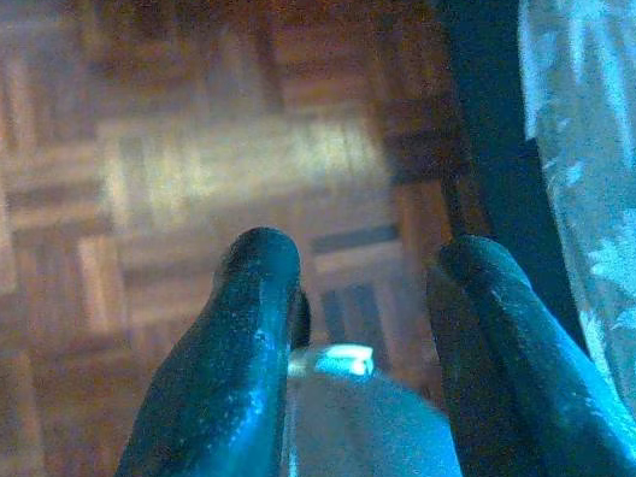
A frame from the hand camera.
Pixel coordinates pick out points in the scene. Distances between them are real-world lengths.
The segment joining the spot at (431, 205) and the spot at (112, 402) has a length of 48.2 centimeters.
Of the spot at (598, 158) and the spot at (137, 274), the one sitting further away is the spot at (137, 274).
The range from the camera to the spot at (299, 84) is 66.3 centimeters.
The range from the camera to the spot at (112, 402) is 61.1 centimeters.
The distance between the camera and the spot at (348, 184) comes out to 66.1 centimeters.
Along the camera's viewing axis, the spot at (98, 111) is 63.5 centimeters out.
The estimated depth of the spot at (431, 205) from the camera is 67.0 centimeters.
